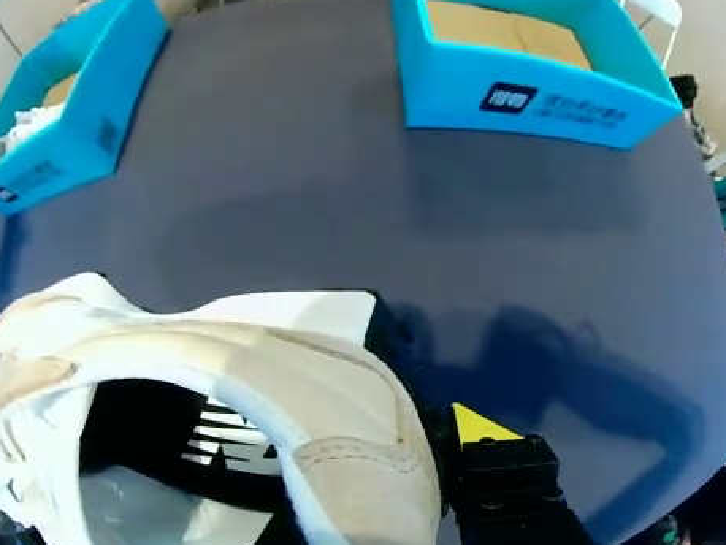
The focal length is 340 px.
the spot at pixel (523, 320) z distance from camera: 33.6 cm.
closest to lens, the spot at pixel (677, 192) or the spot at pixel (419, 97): The spot at pixel (419, 97).
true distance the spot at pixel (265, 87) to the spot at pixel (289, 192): 16.7 cm.
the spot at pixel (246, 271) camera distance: 34.1 cm.
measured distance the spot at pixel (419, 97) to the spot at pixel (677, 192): 49.3 cm.
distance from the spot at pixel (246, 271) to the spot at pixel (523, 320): 30.6 cm.
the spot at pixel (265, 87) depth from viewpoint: 38.5 cm.
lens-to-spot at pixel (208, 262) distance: 34.2 cm.
